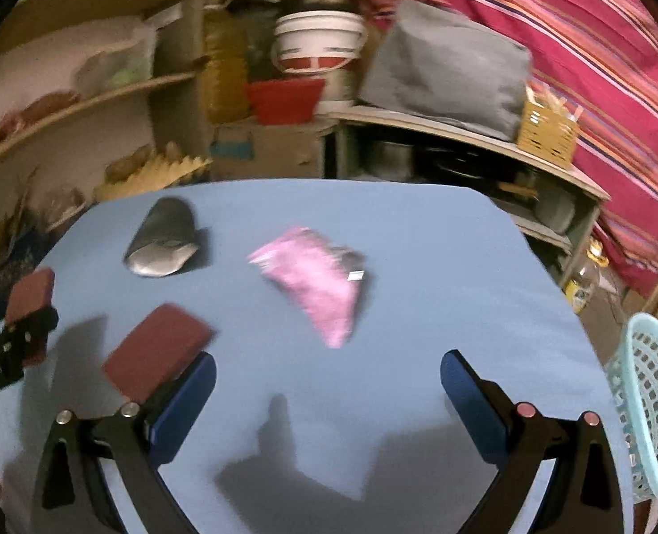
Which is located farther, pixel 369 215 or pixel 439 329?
pixel 369 215

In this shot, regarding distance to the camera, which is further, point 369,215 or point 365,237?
point 369,215

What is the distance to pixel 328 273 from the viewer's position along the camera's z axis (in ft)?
0.610

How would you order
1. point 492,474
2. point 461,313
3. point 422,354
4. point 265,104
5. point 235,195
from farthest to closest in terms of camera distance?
point 265,104, point 235,195, point 461,313, point 422,354, point 492,474

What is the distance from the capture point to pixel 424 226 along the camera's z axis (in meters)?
0.303

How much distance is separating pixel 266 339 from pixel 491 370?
164 mm

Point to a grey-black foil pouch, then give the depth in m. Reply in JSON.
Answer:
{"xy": [165, 242], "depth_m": 0.238}

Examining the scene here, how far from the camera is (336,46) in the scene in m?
0.644

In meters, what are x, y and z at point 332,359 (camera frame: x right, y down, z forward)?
(0.003, 0.061, 0.175)

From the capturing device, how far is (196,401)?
8.2 centimetres

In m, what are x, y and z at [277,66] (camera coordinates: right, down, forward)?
(-0.169, -0.675, 0.731)

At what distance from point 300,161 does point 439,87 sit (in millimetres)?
424

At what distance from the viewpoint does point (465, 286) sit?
228mm

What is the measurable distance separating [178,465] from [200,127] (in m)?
0.764

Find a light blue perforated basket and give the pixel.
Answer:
(651, 407)

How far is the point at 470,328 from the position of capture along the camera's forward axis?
19.3 centimetres

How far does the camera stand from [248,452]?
0.404 ft

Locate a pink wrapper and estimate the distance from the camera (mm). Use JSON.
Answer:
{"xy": [317, 283], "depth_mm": 186}

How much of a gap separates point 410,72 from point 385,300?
710 mm

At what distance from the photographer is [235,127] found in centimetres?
62.6
